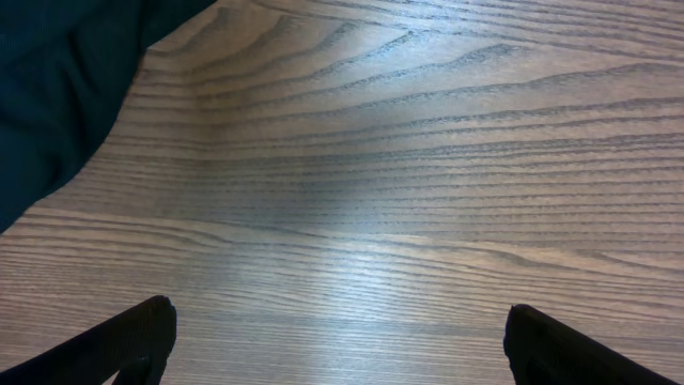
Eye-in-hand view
the black garment at (75,42) offset from gripper (L/R): Left 4.8 in.
lens-to-black garment at (75,42) distance: 6.1 in.
wrist frame vert delta from the gripper axis to the black garment at (75,42): Up 2.6 in.
